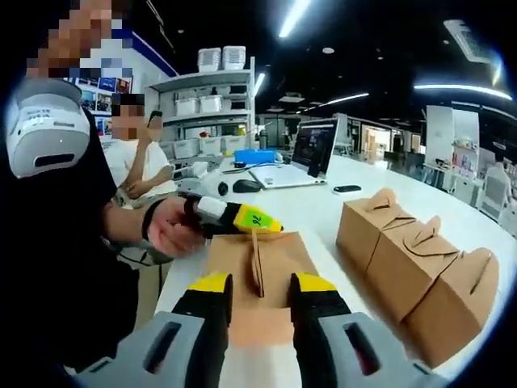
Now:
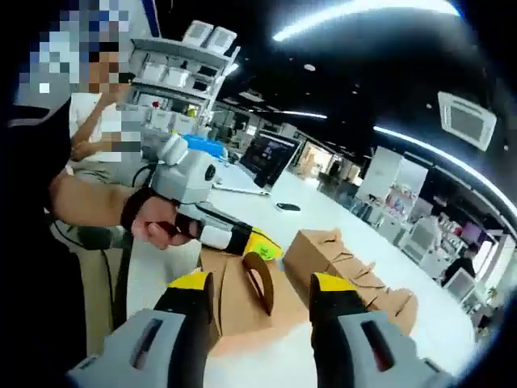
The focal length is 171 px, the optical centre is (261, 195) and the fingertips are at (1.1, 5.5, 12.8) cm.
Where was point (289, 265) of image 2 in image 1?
[342, 246]
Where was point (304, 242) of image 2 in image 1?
[350, 214]
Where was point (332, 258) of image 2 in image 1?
[383, 225]
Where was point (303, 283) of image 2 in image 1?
[356, 264]
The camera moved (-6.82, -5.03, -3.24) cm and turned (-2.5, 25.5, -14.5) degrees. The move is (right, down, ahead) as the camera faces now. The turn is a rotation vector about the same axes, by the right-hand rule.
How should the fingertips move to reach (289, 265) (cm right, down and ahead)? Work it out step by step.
Same point in image 1: (342, 246)
Lens distortion: too large to triangulate
Depth ≈ 32.5 cm
Right of the camera ≈ 5.8 cm
Down from the camera ≈ 14.3 cm
Offset = (right, down, depth) − fingertips = (5.8, 14.3, 32.5) − (1.1, 5.5, 12.8) = (4.7, 8.8, 19.7) cm
Is that point where the fingertips would close? no
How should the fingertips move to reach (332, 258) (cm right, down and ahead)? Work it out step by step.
Same point in image 1: (383, 225)
Lens distortion: too large to triangulate
Depth ≈ 25.8 cm
Right of the camera ≈ 12.1 cm
Down from the camera ≈ 10.7 cm
Offset = (right, down, depth) − fingertips = (12.1, 10.7, 25.8) − (1.1, 5.5, 12.8) = (11.0, 5.2, 13.0) cm
Is that point where the fingertips would close? no
